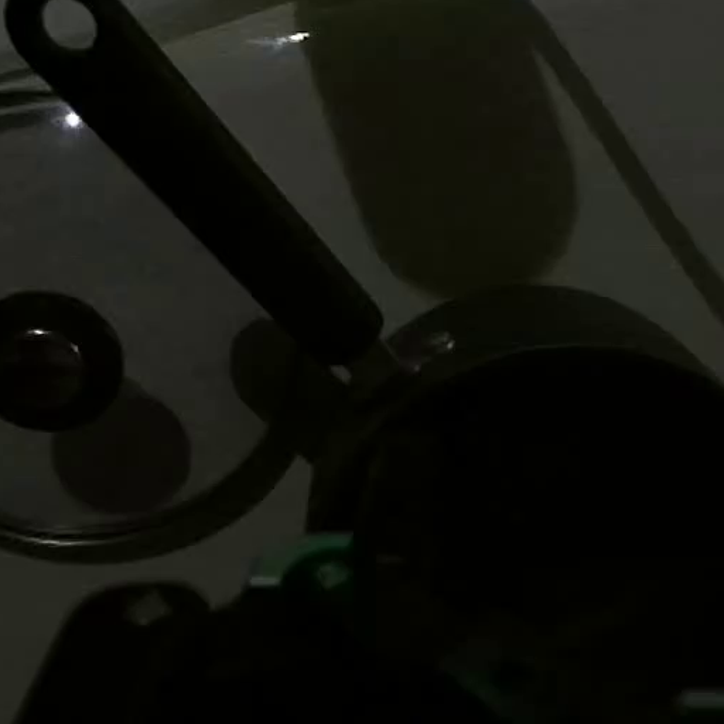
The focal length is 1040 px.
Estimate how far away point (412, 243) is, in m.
0.446
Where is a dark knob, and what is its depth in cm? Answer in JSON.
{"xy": [43, 364], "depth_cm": 37.5}
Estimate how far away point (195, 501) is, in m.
0.455
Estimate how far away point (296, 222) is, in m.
0.321
